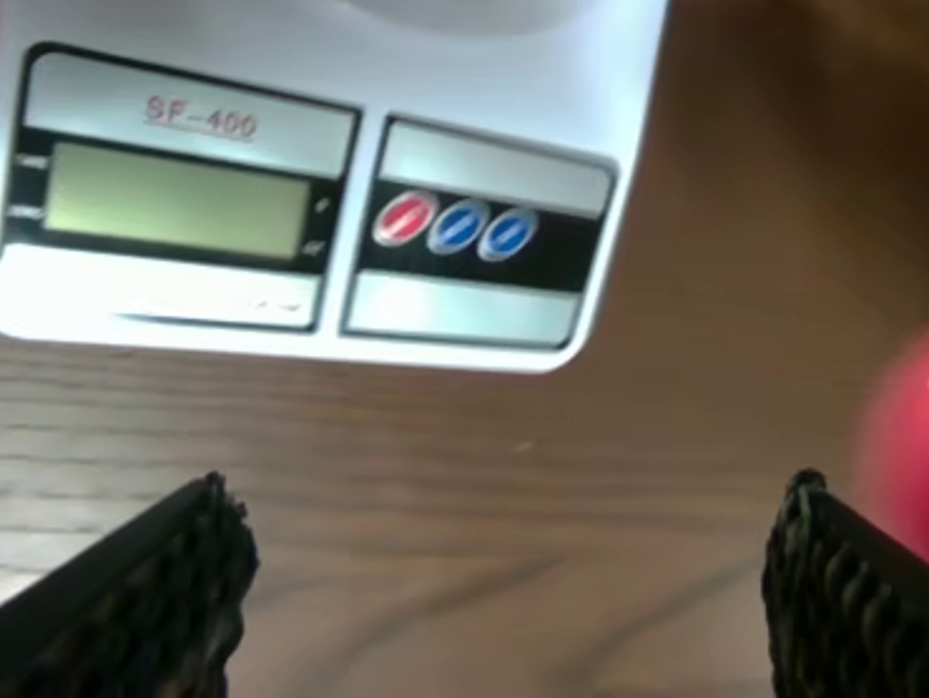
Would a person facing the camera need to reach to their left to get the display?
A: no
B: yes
A: no
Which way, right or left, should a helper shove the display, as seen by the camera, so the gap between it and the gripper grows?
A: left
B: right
A: left
